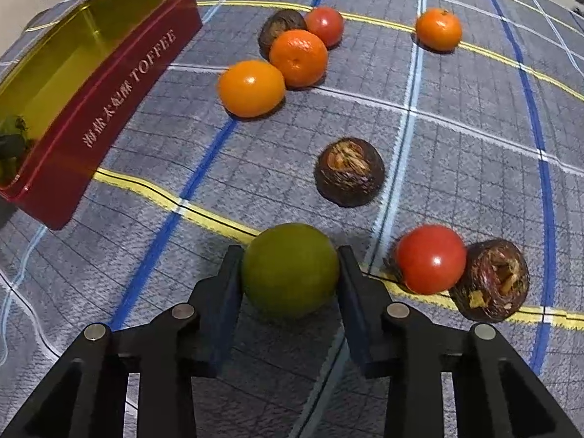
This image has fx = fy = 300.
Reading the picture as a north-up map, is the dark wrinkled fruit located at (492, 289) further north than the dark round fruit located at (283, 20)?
no

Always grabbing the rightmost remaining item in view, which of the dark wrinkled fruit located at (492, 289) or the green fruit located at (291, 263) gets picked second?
the green fruit

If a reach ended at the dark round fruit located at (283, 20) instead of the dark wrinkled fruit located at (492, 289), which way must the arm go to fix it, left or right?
right

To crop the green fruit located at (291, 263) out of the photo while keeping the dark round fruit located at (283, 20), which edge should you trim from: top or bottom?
bottom

